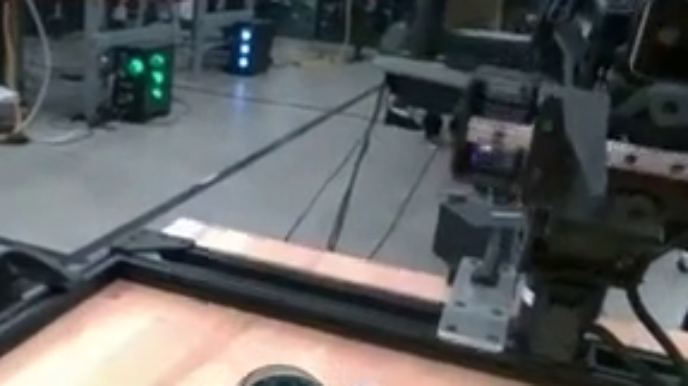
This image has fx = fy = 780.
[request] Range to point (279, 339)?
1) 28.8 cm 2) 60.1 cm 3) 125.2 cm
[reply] 2
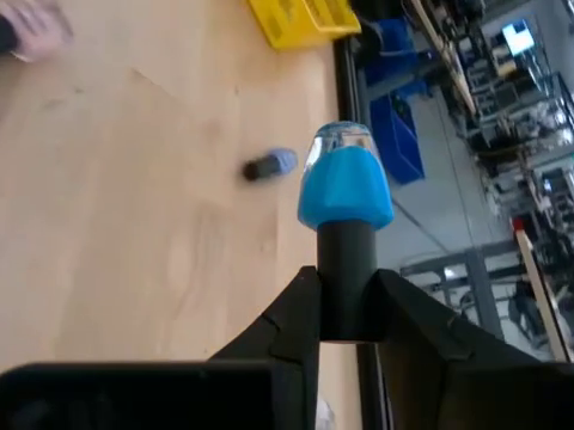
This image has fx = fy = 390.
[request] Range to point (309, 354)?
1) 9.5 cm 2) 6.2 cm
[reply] 2
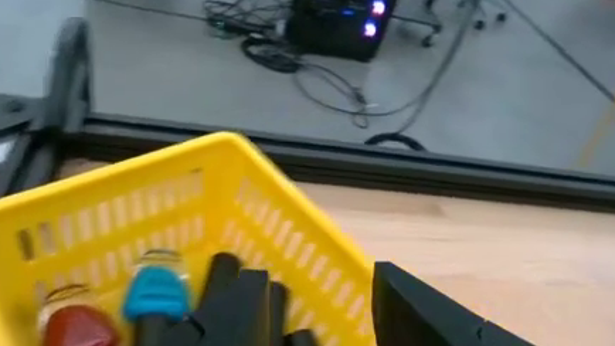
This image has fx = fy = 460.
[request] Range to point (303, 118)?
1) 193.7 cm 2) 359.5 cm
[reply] 1
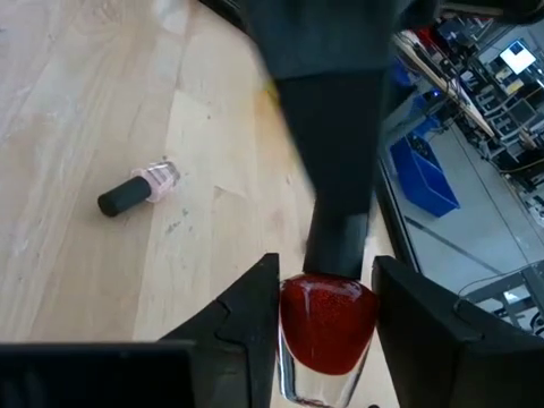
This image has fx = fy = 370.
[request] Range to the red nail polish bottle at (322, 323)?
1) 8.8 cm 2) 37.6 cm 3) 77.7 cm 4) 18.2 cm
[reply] 1
